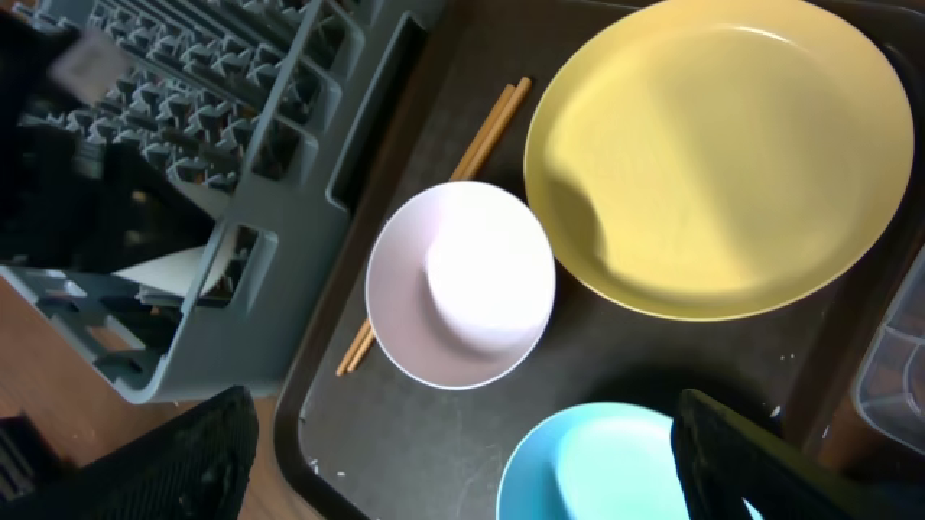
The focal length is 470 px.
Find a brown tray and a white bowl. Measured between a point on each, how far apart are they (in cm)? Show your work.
Brown tray: pixel (406, 445), depth ≈ 31.6 cm
White bowl: pixel (460, 275), depth ≈ 31.8 cm
Difference across the image ≈ 12.0 cm
Depth difference = 31.8 − 31.6 = 0.2 cm
Total distance = √(difference across the image² + depth difference²) = √(12.0² + 0.2²) = 12.0 cm
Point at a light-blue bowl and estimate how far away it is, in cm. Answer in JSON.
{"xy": [588, 471], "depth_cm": 26.3}
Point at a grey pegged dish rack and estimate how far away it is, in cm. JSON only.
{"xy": [246, 100], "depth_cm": 41.7}
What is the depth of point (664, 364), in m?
0.259
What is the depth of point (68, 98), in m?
0.245
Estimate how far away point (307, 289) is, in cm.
35.6
